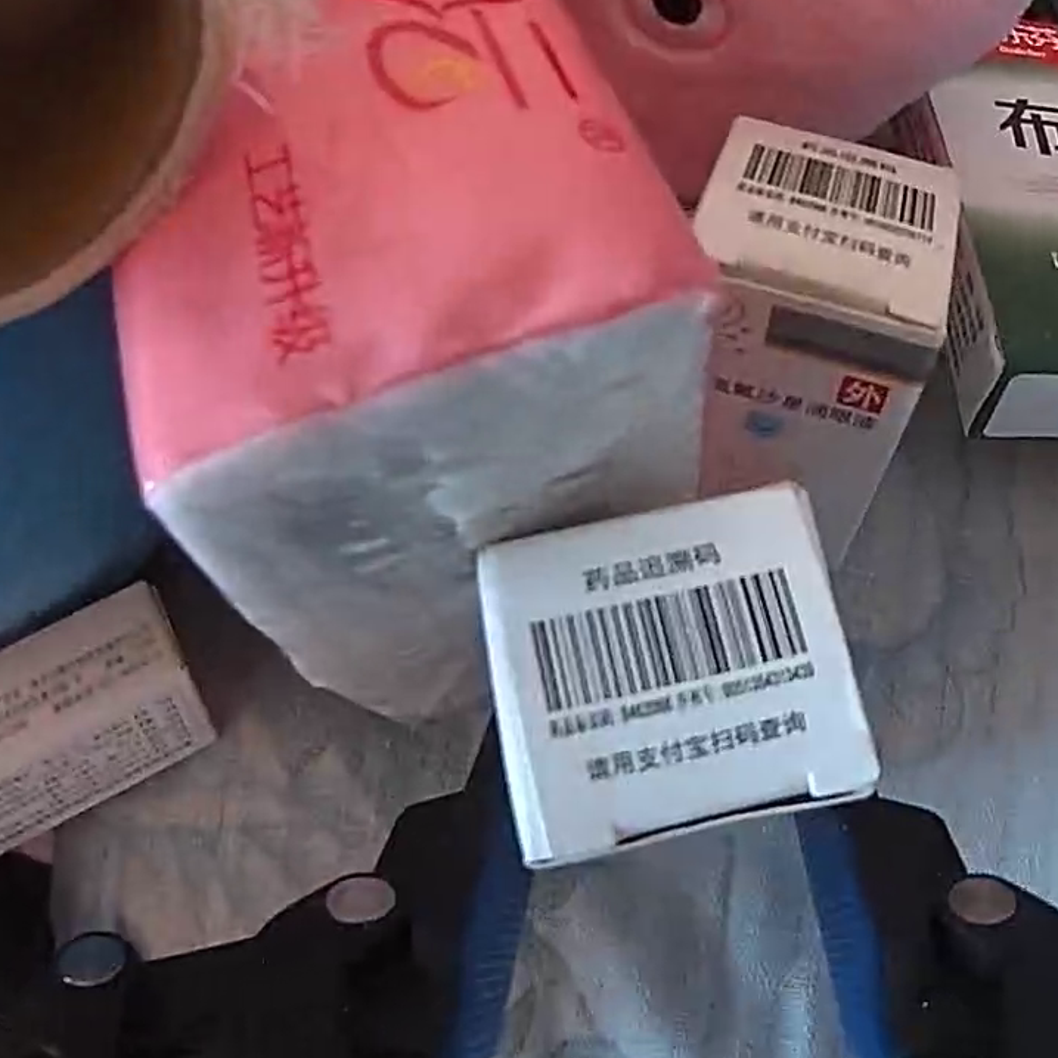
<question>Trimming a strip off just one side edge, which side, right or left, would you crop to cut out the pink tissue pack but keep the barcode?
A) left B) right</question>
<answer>A</answer>
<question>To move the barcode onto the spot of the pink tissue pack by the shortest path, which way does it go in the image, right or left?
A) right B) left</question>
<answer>B</answer>
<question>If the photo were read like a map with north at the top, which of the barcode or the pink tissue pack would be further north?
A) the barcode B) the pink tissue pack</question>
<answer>B</answer>
